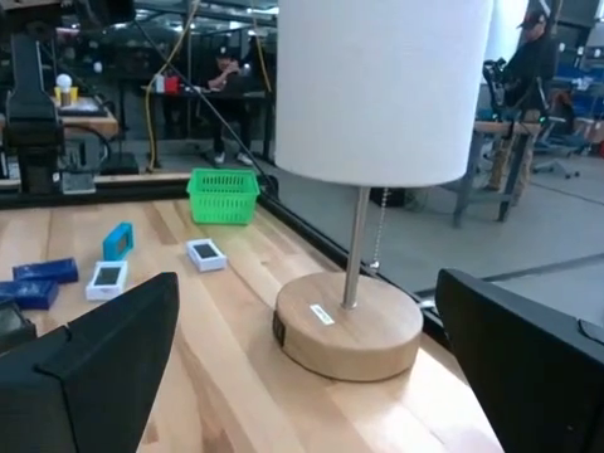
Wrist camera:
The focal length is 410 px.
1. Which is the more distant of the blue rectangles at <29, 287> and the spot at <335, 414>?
blue rectangles at <29, 287>
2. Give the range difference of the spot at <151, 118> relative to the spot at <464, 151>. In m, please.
3.968
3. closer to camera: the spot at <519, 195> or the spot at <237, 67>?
spot at <519, 195>
